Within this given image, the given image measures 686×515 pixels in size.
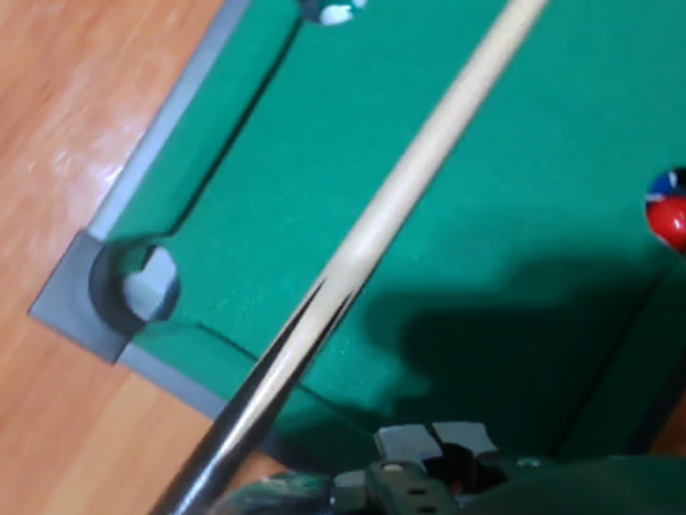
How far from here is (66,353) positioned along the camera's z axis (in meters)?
0.388

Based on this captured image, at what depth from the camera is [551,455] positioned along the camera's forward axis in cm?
35.3

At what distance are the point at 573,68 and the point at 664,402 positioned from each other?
137 mm

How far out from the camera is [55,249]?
1.268 ft

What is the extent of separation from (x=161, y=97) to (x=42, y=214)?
77mm

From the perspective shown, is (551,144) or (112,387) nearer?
(551,144)

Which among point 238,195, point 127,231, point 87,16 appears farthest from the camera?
point 87,16

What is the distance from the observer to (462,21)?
1.150ft

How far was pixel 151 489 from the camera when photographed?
39.2 cm

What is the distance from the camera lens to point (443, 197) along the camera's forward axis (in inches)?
13.76

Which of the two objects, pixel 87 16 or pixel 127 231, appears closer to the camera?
pixel 127 231

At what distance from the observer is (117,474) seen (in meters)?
0.391

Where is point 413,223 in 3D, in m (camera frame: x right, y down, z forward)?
(0.029, -0.014, 0.348)

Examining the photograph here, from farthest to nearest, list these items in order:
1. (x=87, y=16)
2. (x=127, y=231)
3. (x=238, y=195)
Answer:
(x=87, y=16)
(x=238, y=195)
(x=127, y=231)

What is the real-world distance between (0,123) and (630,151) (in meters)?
0.275

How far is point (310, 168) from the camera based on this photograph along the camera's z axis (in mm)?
344

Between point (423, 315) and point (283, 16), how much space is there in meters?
0.131

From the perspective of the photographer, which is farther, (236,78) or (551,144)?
(551,144)

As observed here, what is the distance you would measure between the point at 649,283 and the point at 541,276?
0.044m

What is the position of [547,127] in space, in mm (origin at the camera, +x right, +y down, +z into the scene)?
(83, -53, 354)

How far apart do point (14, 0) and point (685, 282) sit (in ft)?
1.031

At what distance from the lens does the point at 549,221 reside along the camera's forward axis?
35.3 cm

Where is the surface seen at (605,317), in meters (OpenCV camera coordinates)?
(0.106, 0.024, 0.355)
